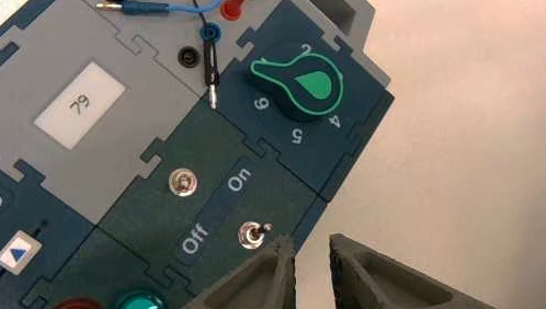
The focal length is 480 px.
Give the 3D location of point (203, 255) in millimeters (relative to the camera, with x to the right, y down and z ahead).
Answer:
(-42, 61, 285)

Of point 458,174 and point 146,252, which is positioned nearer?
point 146,252

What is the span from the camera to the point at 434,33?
494 mm

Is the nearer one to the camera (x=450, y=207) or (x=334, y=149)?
(x=334, y=149)

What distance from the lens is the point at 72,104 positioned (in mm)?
275

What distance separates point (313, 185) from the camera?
1.048 ft

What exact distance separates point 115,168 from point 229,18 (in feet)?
0.405

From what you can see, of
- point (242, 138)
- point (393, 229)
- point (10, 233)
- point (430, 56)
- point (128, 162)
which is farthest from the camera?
point (430, 56)

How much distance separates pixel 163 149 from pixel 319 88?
4.19 inches

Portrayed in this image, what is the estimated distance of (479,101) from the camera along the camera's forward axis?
502 millimetres

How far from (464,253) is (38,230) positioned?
0.382 m

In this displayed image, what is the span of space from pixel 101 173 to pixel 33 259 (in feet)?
0.189

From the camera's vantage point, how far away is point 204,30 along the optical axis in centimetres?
30.7

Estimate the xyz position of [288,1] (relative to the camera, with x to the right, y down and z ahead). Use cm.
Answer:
(1.1, -10.8, 33.8)

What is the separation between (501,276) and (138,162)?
0.387m

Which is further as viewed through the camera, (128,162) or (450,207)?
(450,207)

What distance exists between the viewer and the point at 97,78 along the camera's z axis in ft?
0.925

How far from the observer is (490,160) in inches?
19.45

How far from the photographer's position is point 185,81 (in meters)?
0.300

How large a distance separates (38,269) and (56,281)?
0.036 feet

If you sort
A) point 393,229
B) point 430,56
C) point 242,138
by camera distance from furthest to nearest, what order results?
point 430,56 → point 393,229 → point 242,138

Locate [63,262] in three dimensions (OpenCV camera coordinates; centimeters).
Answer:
(-11.4, 5.9, 25.8)

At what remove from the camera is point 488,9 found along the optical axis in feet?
1.731
